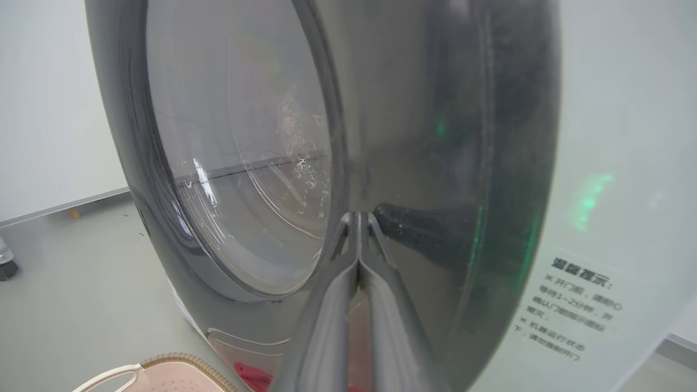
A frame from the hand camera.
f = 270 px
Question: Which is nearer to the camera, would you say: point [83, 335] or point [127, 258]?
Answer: point [83, 335]

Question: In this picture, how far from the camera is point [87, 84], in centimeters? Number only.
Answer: 74.3

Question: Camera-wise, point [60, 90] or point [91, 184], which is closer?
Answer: point [60, 90]

